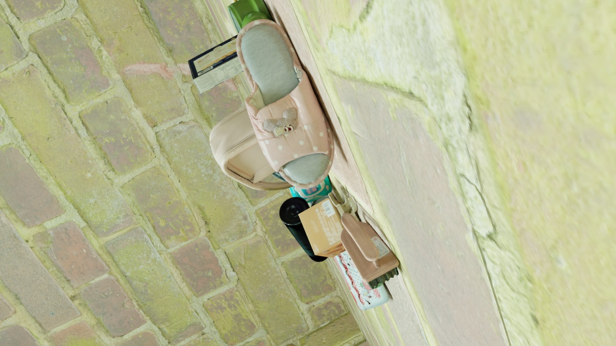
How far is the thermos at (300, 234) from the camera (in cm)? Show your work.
Edges: (292, 197), (314, 260)
Physical size across the view ≈ 16.0 cm
Size in the image = √((314 − 292)² + (260 − 197)²) = 67 px
Focal length ≈ 440 px
Distance from the camera = focal length × physical size / size in the image = 440 × 16.0 / 67 = 105.1 cm
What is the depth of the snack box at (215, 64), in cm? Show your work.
Edges: (237, 35), (200, 93)
Physical size across the view ≈ 17.7 cm
Size in the image = √((237 − 200)² + (93 − 35)²) = 69 px
Distance from the camera = focal length × physical size / size in the image = 440 × 17.7 / 69 = 112.9 cm
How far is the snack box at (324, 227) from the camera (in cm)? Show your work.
Edges: (315, 204), (335, 255)
Physical size across the view ≈ 11.3 cm
Size in the image = √((335 − 315)² + (255 − 204)²) = 55 px
Distance from the camera = focal length × physical size / size in the image = 440 × 11.3 / 55 = 90.4 cm
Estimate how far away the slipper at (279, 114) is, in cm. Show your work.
Edges: (246, 24), (315, 186)
Physical size across the view ≈ 27.3 cm
Size in the image = √((315 − 246)² + (186 − 24)²) = 176 px
Distance from the camera = focal length × physical size / size in the image = 440 × 27.3 / 176 = 68.2 cm
